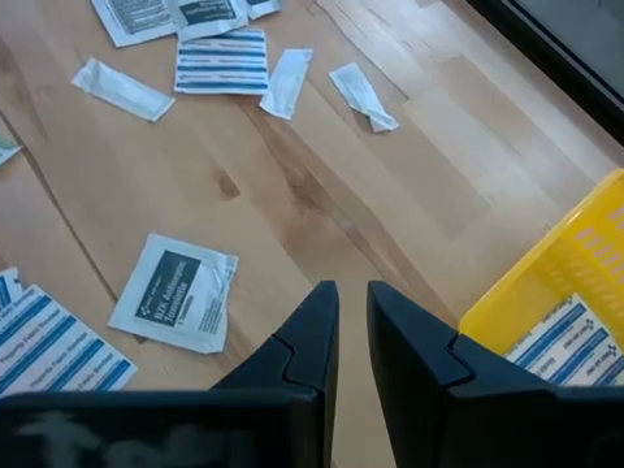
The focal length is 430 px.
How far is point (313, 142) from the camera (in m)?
0.27
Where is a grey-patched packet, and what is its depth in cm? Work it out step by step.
Position in the image: (207, 18)
Edges: (173, 20), (247, 20)
Size in the image = 247 - 173 = 74 px
Real size: about 5.1 cm
Distance = focal length * real size / size in the image = 430 * 5.1 / 74 = 29.6 cm
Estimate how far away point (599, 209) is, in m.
0.25
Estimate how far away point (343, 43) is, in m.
0.32
